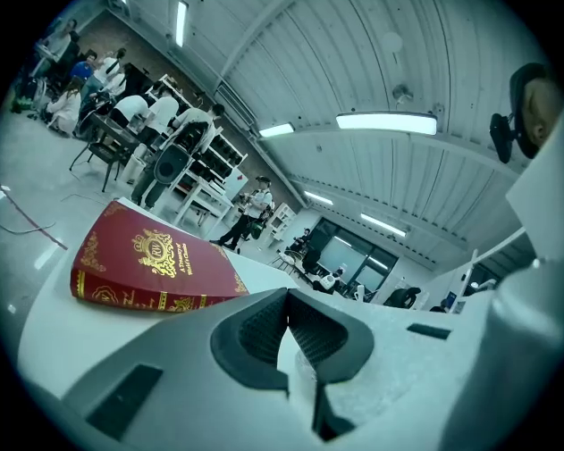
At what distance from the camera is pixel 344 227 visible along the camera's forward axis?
457.8 centimetres

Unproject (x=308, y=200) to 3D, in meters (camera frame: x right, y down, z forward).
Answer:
(1.017, -0.952, 4.995)

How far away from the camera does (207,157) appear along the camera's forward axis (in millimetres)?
2922

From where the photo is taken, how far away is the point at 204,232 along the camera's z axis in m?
2.283

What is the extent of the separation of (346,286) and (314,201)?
314.0 cm

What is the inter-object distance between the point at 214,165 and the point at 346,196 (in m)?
3.493

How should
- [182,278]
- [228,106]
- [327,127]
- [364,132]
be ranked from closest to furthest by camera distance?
[182,278] → [364,132] → [327,127] → [228,106]

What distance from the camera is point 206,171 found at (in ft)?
9.467

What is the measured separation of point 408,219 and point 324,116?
264.6 centimetres

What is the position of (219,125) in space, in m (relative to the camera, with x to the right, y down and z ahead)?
(-1.750, -2.771, 3.029)

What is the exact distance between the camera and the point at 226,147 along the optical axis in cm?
305.7

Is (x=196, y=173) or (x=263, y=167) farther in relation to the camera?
(x=263, y=167)

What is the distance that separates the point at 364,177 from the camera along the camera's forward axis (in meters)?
2.487

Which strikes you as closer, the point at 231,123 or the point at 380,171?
the point at 380,171

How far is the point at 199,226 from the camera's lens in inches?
92.02

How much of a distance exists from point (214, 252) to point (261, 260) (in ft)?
10.566

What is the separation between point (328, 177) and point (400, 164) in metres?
2.033

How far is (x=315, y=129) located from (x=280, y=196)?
10.590ft

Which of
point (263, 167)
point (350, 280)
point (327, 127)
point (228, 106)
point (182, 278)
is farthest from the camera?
point (263, 167)

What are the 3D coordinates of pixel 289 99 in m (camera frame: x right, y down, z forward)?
(0.119, -2.295, 1.903)

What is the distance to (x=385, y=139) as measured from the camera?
1446mm

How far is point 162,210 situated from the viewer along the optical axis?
175.9 cm

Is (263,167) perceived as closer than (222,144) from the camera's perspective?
No
